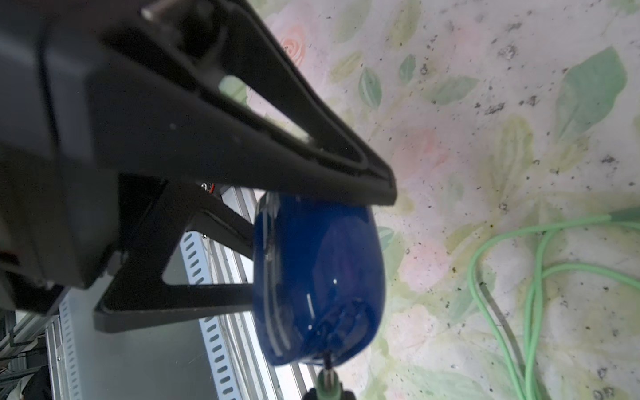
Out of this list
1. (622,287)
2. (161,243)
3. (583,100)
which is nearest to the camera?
(161,243)

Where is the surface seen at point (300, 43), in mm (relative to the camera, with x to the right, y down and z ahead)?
(-19, -140, 309)

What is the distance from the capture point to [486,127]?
0.208 m

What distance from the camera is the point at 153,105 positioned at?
5.3cm

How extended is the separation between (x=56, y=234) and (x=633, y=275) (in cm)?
25.2

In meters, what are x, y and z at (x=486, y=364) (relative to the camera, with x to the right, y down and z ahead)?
(0.112, 0.104, 0.187)

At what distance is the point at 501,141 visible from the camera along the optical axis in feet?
0.662

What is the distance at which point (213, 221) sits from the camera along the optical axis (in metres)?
0.136

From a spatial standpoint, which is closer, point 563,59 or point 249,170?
point 249,170

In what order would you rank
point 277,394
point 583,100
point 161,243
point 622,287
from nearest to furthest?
point 161,243 < point 622,287 < point 583,100 < point 277,394

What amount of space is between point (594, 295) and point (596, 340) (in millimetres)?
24

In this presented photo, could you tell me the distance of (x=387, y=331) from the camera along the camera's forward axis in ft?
0.740

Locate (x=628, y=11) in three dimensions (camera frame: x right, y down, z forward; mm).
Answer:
(178, -100, 177)

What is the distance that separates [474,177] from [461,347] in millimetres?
112

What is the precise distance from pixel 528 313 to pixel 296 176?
188mm

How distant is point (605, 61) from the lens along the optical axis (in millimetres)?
179

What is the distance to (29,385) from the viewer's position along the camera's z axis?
1.962ft

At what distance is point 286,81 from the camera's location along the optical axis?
9.3 cm

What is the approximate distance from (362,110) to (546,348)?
0.683 feet

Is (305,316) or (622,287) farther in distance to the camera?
(622,287)

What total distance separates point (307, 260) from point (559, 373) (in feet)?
0.620

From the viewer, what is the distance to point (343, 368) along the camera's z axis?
0.793 feet

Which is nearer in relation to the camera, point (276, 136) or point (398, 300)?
point (276, 136)
